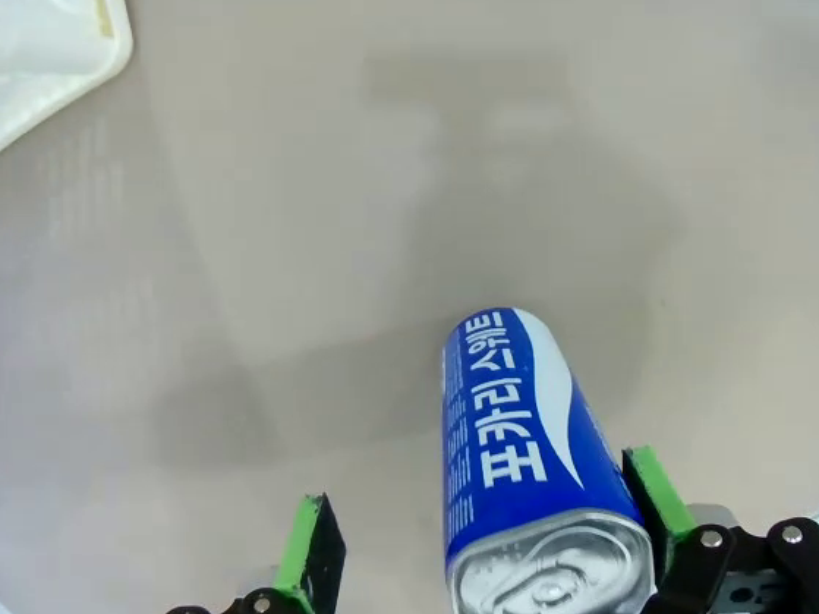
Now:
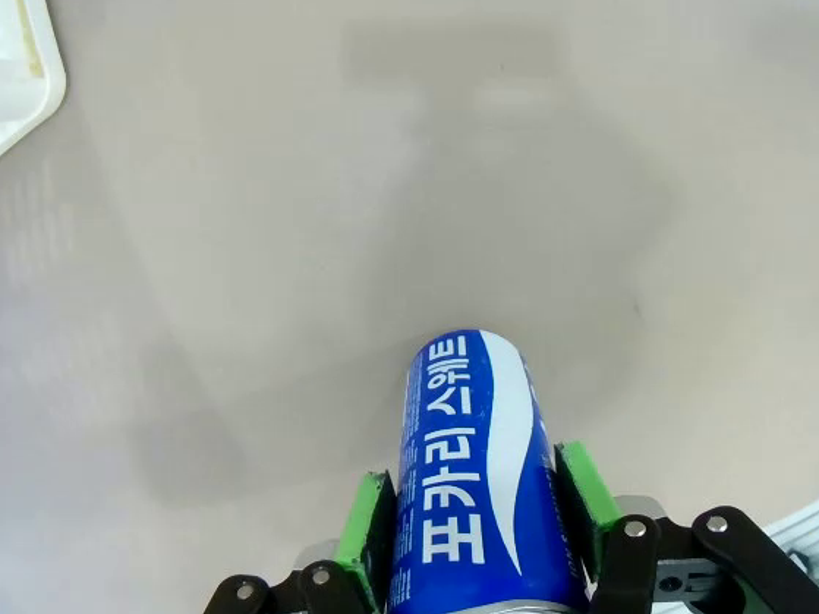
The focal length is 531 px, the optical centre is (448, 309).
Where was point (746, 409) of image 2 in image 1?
[754, 412]
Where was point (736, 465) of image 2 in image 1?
[742, 468]
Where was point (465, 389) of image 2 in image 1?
[506, 350]
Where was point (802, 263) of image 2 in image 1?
[811, 272]
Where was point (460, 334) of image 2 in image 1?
[494, 311]
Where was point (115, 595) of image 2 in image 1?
[117, 569]
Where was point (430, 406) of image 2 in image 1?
[473, 366]
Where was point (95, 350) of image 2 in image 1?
[132, 311]
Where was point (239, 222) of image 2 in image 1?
[292, 192]
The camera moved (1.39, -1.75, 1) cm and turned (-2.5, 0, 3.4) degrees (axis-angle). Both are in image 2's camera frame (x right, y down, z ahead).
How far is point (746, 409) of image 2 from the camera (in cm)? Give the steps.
Match in image 1: (754, 412)
Lens distortion: too large to triangulate
Depth ≈ 24.6 cm
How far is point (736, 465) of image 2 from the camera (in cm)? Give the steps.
Match in image 1: (742, 468)
Lens distortion: too large to triangulate
Depth ≈ 26.1 cm
